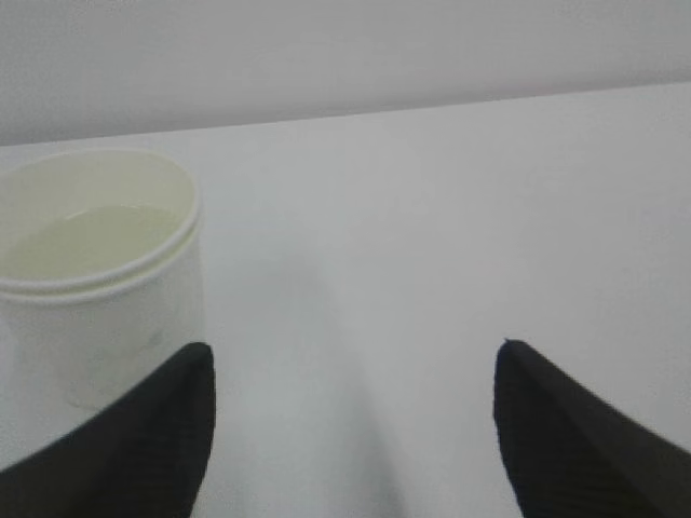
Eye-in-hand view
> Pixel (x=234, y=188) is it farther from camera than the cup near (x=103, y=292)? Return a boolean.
true
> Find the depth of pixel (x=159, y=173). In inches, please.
7.7
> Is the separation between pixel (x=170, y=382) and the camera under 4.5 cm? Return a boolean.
false
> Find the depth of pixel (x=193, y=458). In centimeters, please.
10.6
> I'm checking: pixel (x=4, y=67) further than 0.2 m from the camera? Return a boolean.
true
